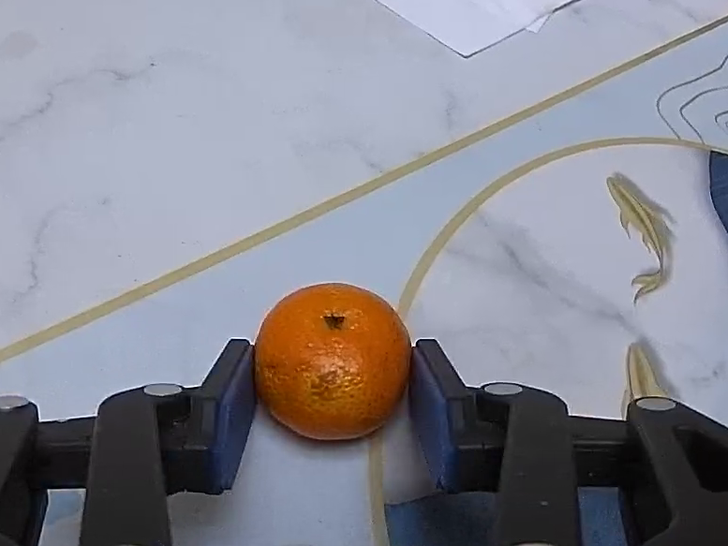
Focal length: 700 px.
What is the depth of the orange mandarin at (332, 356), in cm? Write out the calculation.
Actual size ~ 3.5 cm
Endpoints: (332, 283), (332, 442)
Size in the image = 442 - 283 = 159 px
Distance = focal length * actual size / size in the image = 700 * 3.5 / 159 = 15.4 cm
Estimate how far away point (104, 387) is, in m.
0.17
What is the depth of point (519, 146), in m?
0.24
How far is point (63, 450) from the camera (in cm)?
9.2
